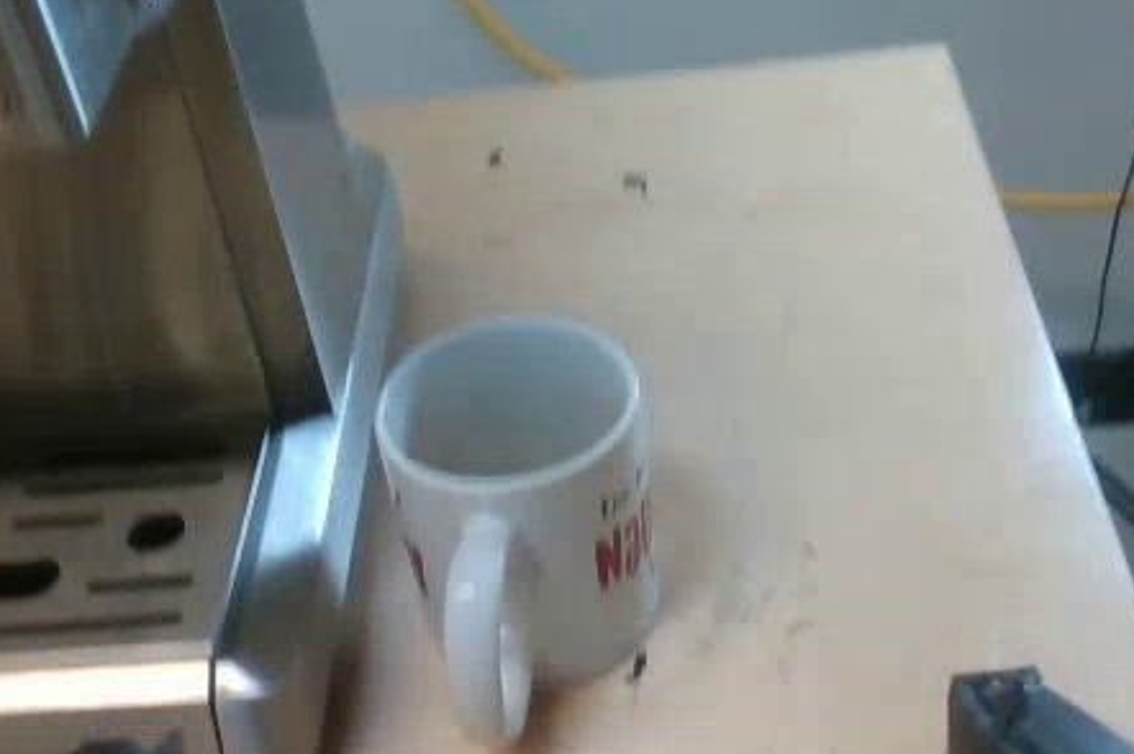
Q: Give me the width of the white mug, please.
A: 7.9 cm
